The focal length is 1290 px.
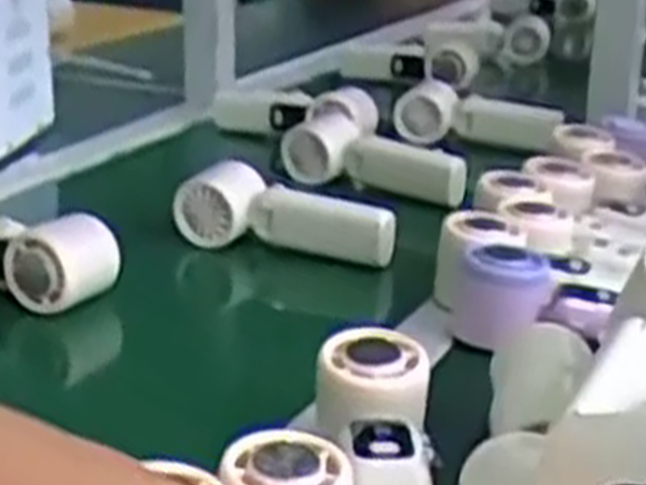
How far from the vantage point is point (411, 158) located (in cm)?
108.4

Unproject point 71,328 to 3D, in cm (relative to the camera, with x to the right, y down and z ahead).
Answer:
(-16.8, 5.7, 86.4)

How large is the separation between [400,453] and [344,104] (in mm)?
700

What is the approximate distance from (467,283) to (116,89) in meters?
0.787

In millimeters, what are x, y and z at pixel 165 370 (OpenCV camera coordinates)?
(-107, 87, 879)

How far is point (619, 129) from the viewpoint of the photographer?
1.059 metres

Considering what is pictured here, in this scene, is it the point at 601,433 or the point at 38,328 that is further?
the point at 38,328

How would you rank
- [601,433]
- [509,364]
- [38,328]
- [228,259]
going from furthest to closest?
[228,259] > [38,328] > [509,364] > [601,433]

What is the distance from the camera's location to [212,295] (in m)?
0.994

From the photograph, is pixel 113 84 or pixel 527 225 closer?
pixel 527 225

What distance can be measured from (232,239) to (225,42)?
0.448m

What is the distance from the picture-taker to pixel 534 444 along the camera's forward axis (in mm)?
559

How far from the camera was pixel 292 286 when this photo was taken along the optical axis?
0.986 metres

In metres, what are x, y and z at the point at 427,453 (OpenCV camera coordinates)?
(0.049, 0.098, 0.598)

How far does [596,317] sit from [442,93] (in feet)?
1.762

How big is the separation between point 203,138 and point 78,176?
0.425 ft

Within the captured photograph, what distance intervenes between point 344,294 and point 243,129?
38.5cm

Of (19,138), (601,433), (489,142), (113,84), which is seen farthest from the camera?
(113,84)

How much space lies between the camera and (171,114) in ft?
4.747

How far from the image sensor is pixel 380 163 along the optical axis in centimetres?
110.0

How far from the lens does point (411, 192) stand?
3.708 ft

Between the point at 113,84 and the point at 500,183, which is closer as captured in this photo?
the point at 500,183

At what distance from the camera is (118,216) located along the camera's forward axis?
130.6 centimetres
